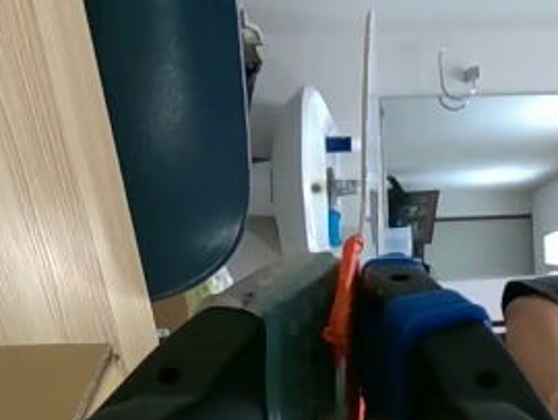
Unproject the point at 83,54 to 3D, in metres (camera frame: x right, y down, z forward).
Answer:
(-0.111, -0.089, 0.504)

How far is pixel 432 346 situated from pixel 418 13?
8.787 ft

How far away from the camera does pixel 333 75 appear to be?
285.3cm

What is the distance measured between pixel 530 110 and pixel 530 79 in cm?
12.6

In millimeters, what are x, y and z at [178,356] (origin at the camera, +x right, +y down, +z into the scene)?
(-11, 17, 97)

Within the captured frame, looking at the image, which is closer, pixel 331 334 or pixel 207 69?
pixel 331 334

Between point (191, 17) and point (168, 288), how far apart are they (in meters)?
0.207

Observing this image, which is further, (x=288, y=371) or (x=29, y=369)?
(x=29, y=369)

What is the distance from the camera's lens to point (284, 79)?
289.0 cm

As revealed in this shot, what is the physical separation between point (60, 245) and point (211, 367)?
0.379 metres

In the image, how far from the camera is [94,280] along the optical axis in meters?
0.503

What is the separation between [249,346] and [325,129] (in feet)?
8.513

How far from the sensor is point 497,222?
3406 millimetres

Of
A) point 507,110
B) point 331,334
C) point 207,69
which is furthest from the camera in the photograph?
point 507,110

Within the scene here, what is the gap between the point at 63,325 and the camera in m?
0.455

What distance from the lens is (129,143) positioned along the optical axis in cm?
59.1

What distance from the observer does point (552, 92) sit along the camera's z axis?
8.791 feet

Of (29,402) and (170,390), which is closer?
(170,390)

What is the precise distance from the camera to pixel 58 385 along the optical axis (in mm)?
210

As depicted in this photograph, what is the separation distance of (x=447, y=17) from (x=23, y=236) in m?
2.453

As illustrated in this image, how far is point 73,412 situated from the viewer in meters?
0.198

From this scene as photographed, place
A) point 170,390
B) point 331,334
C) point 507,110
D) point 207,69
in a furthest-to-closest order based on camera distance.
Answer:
point 507,110 → point 207,69 → point 331,334 → point 170,390

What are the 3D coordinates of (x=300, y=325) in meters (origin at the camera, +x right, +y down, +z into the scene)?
(0.003, 0.016, 0.112)
